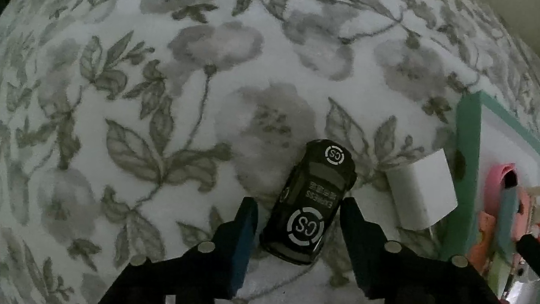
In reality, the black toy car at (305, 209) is one inch wide.
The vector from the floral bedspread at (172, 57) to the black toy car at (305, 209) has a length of five inches.
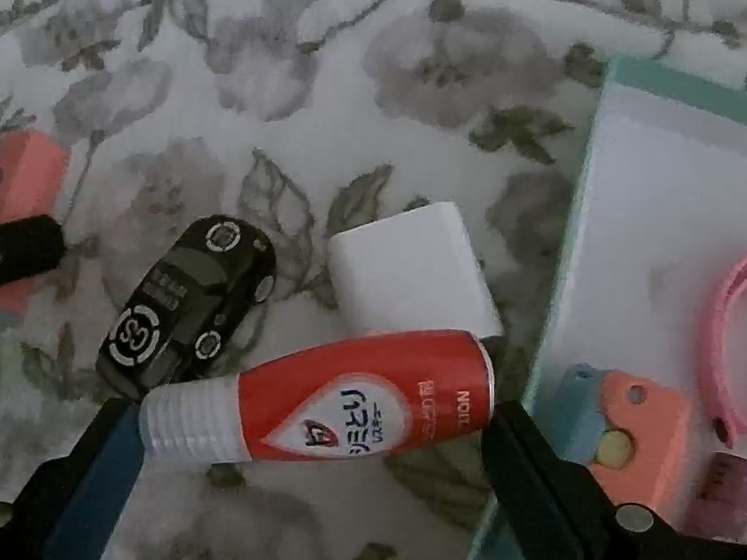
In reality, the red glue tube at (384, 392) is one inch wide.
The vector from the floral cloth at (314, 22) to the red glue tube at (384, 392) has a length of seven inches.
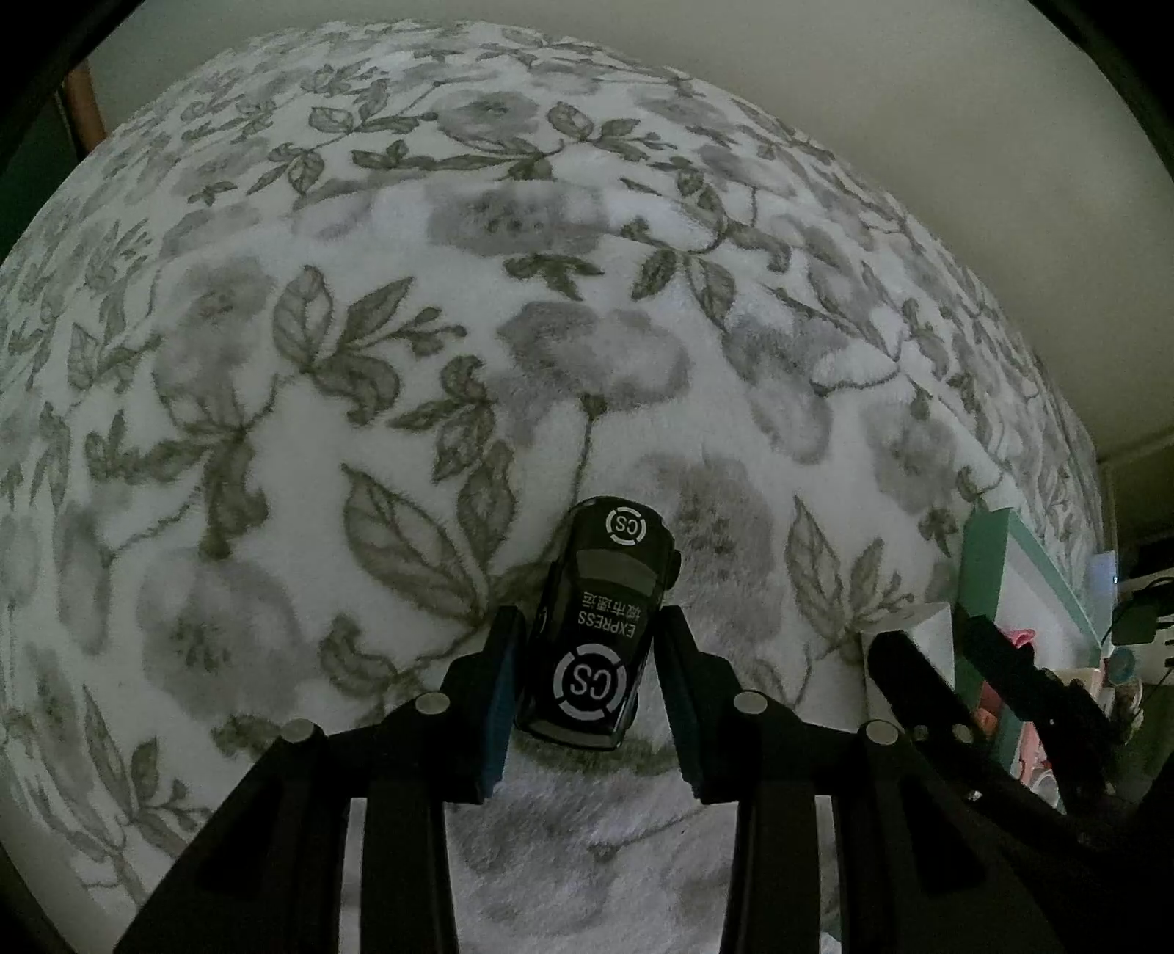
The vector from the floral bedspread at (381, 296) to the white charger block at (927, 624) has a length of nine inches.
